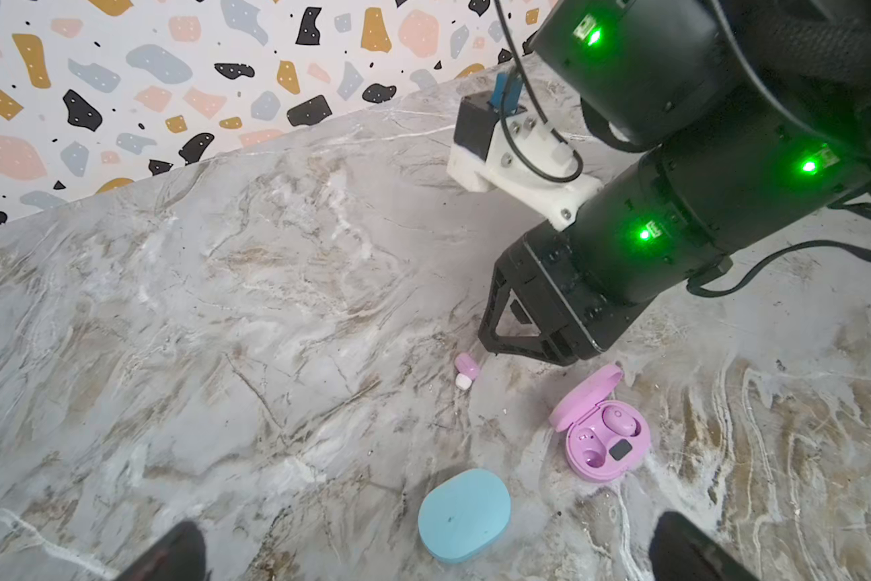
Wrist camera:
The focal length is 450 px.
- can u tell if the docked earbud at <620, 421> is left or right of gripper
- From what I can see, right.
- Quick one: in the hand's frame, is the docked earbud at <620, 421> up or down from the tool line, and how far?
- It's 4.8 inches down.
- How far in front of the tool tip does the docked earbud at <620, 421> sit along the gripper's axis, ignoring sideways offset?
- 6.7 inches or so.
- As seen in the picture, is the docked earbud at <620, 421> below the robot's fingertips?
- No.
